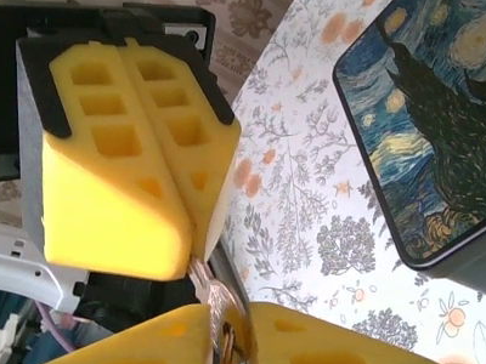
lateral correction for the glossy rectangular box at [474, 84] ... Right
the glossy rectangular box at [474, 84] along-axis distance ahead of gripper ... 15 cm
